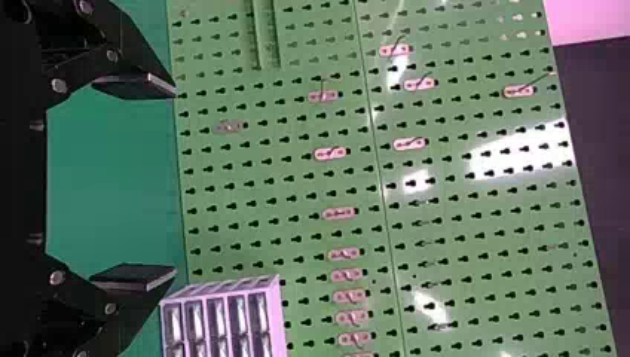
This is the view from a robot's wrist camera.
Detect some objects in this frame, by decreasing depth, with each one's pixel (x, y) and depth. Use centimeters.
pink pegboard hook: [398, 48]; 83.6 cm
pink pegboard hook: [427, 82]; 82.4 cm
pink pegboard hook: [329, 95]; 82.3 cm
pink pegboard hook: [223, 127]; 81.8 cm
pink pegboard hook: [514, 91]; 81.5 cm
pink pegboard hook: [413, 143]; 80.9 cm
pink pegboard hook: [338, 152]; 80.7 cm
green metal pegboard: [372, 156]; 80.6 cm
pink pegboard hook: [343, 213]; 79.3 cm
pink pegboard hook: [352, 253]; 78.3 cm
pink pegboard hook: [354, 274]; 77.8 cm
pink pegboard hook: [358, 295]; 77.3 cm
pink pegboard hook: [357, 317]; 76.7 cm
pink pegboard hook: [360, 339]; 76.3 cm

